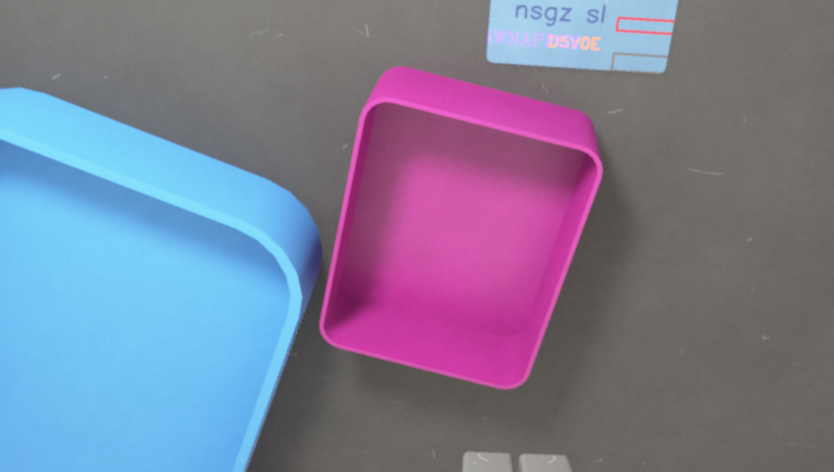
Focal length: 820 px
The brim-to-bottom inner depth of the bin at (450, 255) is 46 millimetres.
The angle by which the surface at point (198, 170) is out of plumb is 0°.
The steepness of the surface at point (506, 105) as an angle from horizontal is 90°.
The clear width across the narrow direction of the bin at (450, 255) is 109 millimetres.
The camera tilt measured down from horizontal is 61°.
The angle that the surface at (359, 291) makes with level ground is 0°.
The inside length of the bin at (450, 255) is 139 millimetres.
